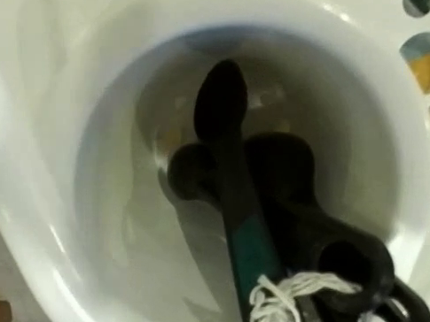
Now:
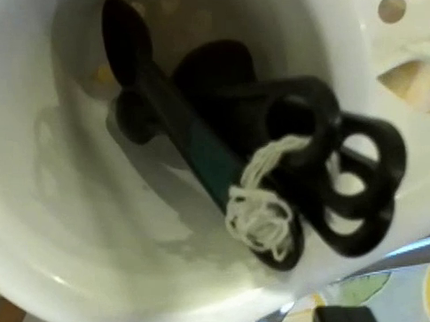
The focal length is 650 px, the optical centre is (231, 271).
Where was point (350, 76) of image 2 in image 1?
[415, 192]
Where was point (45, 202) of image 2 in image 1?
[118, 262]
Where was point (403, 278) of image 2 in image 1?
out of view
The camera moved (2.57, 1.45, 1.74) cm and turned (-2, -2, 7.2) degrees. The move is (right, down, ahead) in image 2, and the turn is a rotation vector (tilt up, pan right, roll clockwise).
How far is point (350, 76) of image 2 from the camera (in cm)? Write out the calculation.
In image 1: (415, 192)
Lens distortion: small
Corrected for the turn = (415, 192) rotated by (2, 2, -7.2) degrees = (428, 144)
Disparity in x = 428 - 350 = 78 px
Pixels from centre = 428 - 231 = 197 px
Depth = (focal length * move right - pixels from centre * move ahead) / disparity = (650 * 2.57 - 197 * 1.74) / 78 = (1670.5 - 342.78) / 78 = 1327.72 / 78 = 17.0 cm
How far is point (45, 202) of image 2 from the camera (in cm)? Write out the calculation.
In image 1: (118, 262)
Lens distortion: small
Corrected for the turn = (118, 262) rotated by (2, 2, -7.2) degrees = (139, 252)
Disparity in x = 139 - 45 = 94 px
Pixels from centre = 139 - 231 = -92 px
Depth = (focal length * move right - pixels from centre * move ahead) / disparity = (650 * 2.57 - (-92) * 1.74) / 94 = (1670.5 - (-160.08)) / 94 = 1830.58 / 94 = 19.5 cm
